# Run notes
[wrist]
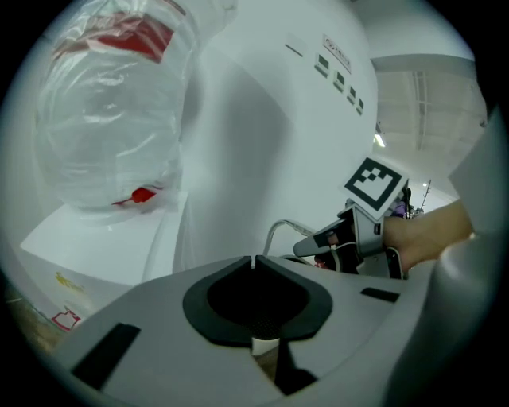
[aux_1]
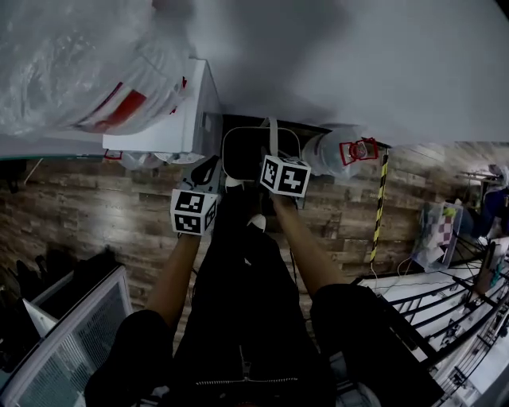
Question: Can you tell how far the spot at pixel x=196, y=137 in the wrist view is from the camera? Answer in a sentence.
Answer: It's roughly 0.264 m from the lens.

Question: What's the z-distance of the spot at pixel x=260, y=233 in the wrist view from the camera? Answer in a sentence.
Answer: Its depth is about 0.471 m.

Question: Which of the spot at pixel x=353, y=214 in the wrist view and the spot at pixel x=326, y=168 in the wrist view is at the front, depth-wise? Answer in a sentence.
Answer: That would be the spot at pixel x=353, y=214 in the wrist view.

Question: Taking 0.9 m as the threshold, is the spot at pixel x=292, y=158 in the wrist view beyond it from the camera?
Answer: no

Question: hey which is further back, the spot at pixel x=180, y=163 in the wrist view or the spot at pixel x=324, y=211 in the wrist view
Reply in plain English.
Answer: Looks like the spot at pixel x=324, y=211 in the wrist view.

